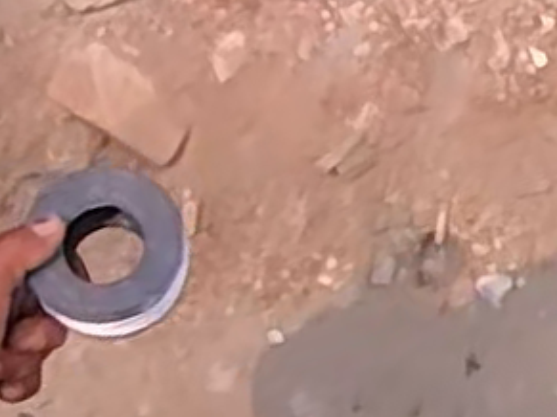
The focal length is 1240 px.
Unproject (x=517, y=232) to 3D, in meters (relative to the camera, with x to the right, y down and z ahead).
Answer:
(0.365, 0.037, 1.879)

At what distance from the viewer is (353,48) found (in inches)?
70.25

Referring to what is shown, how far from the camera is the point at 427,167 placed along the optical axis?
1.85 metres

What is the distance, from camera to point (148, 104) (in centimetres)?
180.9

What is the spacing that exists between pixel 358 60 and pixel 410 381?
18.48 inches

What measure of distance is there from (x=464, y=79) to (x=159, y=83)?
1.441 ft

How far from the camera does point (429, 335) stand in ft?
5.91

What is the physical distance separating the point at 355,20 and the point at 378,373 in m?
0.51

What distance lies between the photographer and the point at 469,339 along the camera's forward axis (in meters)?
1.82

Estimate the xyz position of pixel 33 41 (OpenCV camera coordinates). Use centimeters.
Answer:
(-35.1, -24.0, 179.9)

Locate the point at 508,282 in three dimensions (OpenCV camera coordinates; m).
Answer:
(0.348, 0.112, 1.866)

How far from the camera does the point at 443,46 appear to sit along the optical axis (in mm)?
1773

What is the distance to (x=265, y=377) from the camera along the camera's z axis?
5.795ft

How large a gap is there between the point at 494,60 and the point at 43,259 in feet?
4.12

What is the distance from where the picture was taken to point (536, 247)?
6.183ft

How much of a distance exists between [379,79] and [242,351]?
0.44 meters

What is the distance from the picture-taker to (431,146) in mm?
1835

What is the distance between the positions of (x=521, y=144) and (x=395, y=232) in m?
0.23
